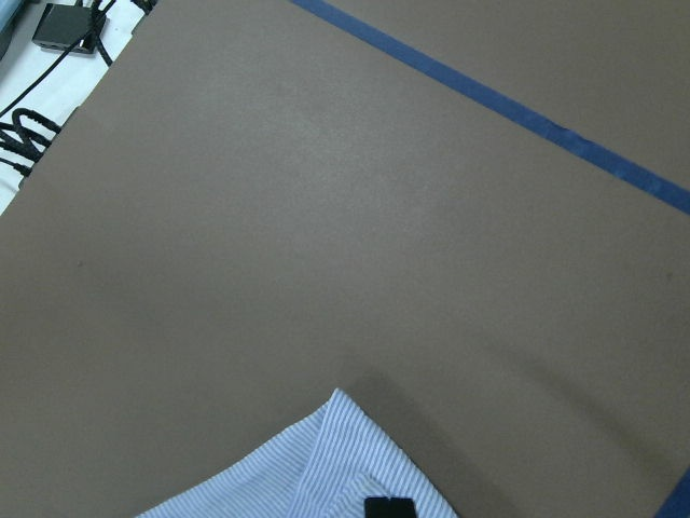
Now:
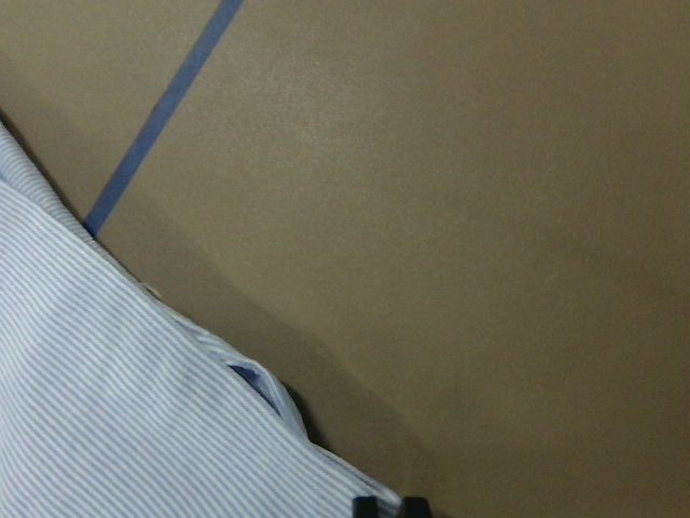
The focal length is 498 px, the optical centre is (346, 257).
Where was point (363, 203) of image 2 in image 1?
out of view
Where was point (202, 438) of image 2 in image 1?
out of view
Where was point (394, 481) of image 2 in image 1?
out of view
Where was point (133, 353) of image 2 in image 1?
out of view
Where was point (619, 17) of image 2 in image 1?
out of view
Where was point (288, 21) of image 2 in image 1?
out of view
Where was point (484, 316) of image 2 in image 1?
out of view
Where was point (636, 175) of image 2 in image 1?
out of view
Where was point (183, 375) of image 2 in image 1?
out of view
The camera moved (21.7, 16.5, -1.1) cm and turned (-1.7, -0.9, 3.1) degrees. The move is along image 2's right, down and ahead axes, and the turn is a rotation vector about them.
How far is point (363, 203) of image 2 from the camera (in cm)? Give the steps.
In image 1: out of view, so can't triangulate
Depth by eye ≈ 18.4 cm
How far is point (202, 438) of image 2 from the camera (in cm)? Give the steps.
In image 1: out of view, so can't triangulate
Depth by eye ≈ 16.9 cm
